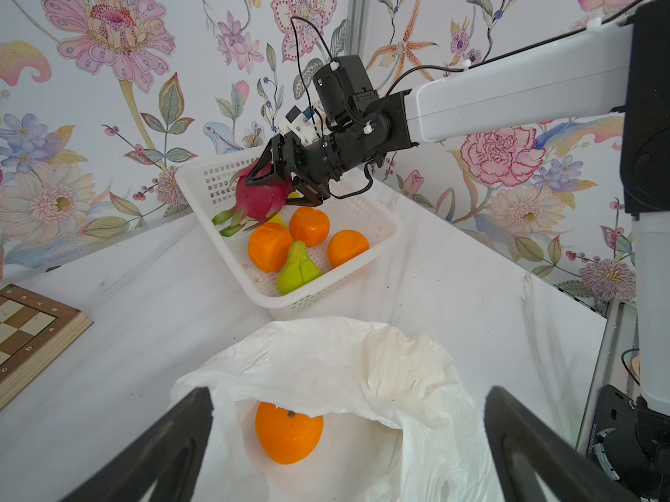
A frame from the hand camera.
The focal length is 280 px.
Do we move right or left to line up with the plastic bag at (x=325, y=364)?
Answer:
Left.
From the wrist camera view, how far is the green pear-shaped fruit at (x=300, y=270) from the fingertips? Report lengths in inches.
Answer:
13.0 inches.
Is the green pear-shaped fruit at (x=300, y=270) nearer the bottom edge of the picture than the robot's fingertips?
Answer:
No.
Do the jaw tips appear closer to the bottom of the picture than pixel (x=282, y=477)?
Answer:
No.
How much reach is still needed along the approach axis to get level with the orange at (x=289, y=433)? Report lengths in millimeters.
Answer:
123 millimeters.
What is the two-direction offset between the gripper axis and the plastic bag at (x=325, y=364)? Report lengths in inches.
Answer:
Left 0.8 inches; down 5.5 inches.
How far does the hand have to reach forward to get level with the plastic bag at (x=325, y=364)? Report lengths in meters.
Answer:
0.142 meters.
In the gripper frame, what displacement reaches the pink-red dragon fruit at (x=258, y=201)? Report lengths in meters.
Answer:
Left 0.137 meters; down 0.057 meters; forward 0.370 meters.
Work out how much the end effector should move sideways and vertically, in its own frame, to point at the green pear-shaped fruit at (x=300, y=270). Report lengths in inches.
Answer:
Left 2.6 inches; down 5.2 inches.
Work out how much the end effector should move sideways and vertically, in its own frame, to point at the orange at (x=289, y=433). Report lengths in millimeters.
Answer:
Left 60 millimeters; down 214 millimeters.
